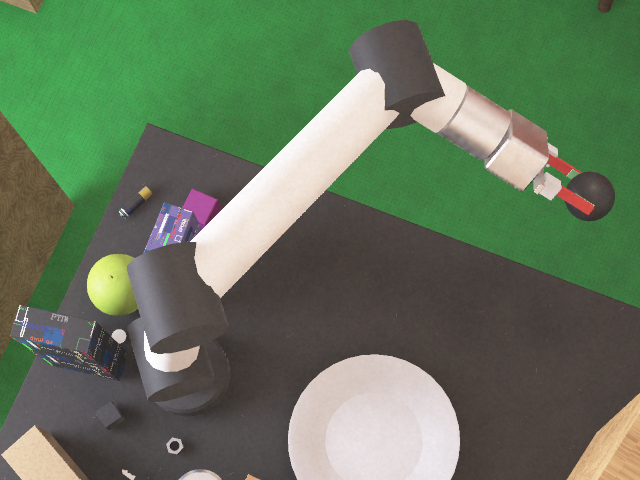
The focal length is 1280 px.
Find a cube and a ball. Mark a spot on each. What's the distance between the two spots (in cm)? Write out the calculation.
Cube: pixel (110, 415), depth ≈ 161.5 cm
Ball: pixel (592, 193), depth ≈ 143.2 cm
Gap in the image plane ≈ 63.2 cm
Depth gap = 161.5 − 143.2 = 18.3 cm
Distance = √(gap in the image plane² + depth gap²) = √(63.2² + 18.3²) = 65.8 cm
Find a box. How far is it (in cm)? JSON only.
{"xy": [69, 342], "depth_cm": 148.0}
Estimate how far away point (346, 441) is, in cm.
160.9
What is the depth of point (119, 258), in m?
1.63
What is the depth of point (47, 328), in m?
1.49
